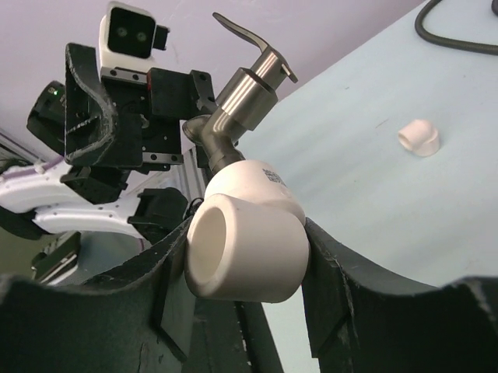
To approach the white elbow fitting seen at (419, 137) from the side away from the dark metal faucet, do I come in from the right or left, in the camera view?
Right.
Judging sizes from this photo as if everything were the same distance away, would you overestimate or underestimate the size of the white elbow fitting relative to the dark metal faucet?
Underestimate.
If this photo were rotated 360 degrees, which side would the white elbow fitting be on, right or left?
Right.
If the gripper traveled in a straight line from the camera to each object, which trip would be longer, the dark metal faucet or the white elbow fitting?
The white elbow fitting.
